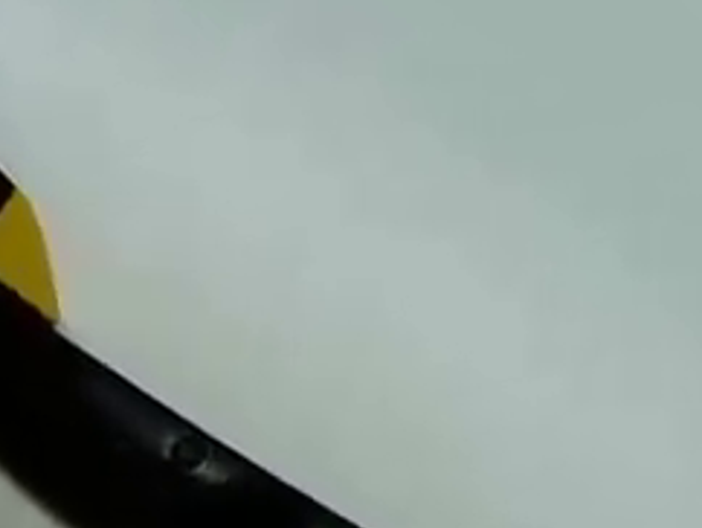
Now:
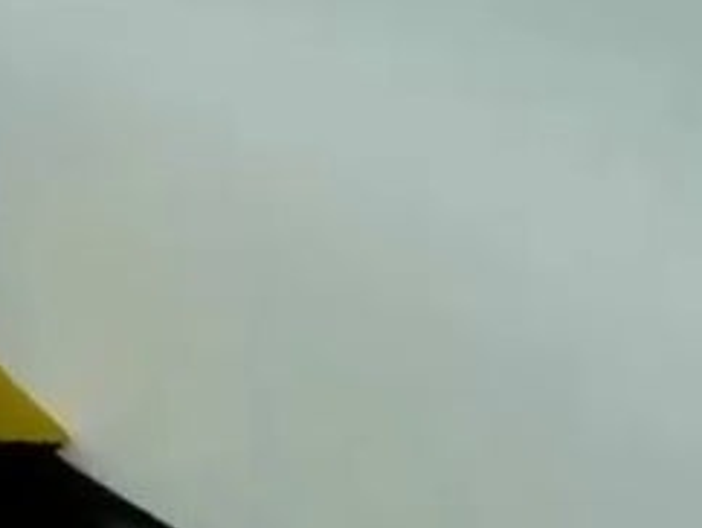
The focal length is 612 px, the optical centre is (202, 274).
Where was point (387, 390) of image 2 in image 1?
[343, 316]
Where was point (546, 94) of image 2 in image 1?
[495, 127]
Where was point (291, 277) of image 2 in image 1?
[277, 226]
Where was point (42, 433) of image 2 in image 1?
[47, 307]
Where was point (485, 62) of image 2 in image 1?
[450, 101]
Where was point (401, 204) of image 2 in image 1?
[371, 186]
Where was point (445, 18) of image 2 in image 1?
[424, 68]
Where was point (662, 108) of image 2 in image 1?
[589, 149]
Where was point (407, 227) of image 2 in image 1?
[373, 202]
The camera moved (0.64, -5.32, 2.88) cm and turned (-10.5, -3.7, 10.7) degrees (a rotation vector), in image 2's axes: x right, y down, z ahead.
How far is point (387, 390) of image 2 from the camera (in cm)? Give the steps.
Match in image 1: (343, 316)
Lens distortion: too large to triangulate
Estimated depth ≈ 13.3 cm
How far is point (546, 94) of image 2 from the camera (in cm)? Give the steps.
Match in image 1: (495, 127)
Lens distortion: too large to triangulate
Estimated depth ≈ 13.6 cm
